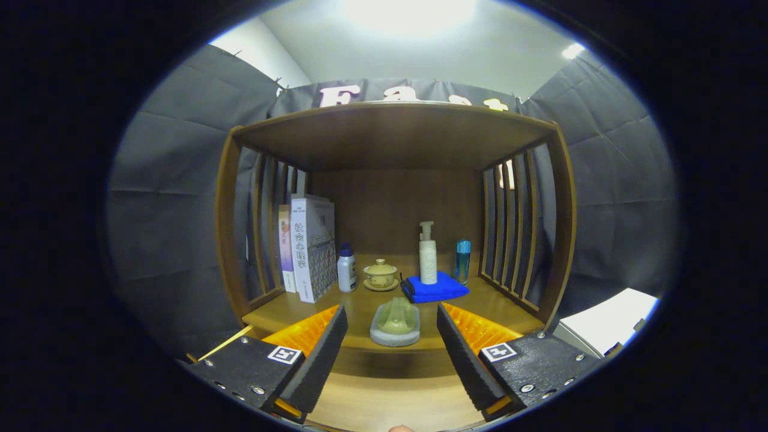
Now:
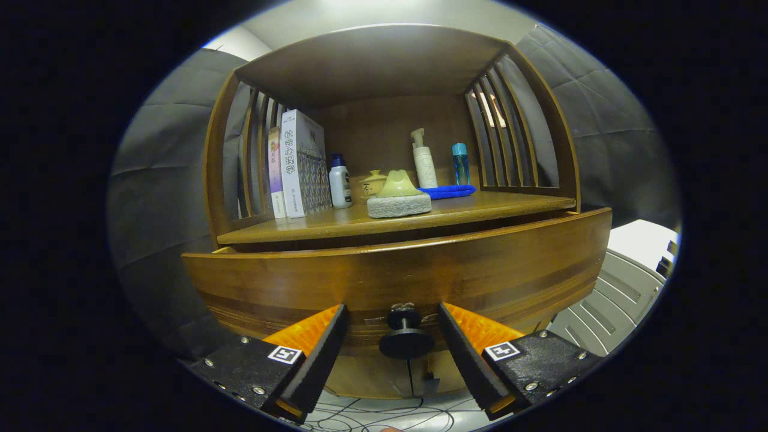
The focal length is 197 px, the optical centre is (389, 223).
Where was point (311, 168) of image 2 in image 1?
[320, 257]
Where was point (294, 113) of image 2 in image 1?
[304, 200]
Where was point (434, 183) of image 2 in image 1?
[434, 277]
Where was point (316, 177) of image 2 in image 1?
[325, 262]
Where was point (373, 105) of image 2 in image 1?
[387, 177]
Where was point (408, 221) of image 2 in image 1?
[399, 348]
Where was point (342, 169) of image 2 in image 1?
[349, 260]
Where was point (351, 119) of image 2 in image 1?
[364, 192]
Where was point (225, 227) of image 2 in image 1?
[245, 309]
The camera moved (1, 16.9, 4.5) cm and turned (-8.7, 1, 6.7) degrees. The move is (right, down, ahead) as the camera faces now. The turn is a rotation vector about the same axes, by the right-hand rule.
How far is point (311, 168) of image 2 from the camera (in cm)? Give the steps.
In image 1: (320, 257)
Lens distortion: too large to triangulate
Estimated depth: about 37.3 cm
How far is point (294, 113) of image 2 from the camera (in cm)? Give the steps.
In image 1: (304, 200)
Lens distortion: too large to triangulate
Estimated depth: about 29.2 cm
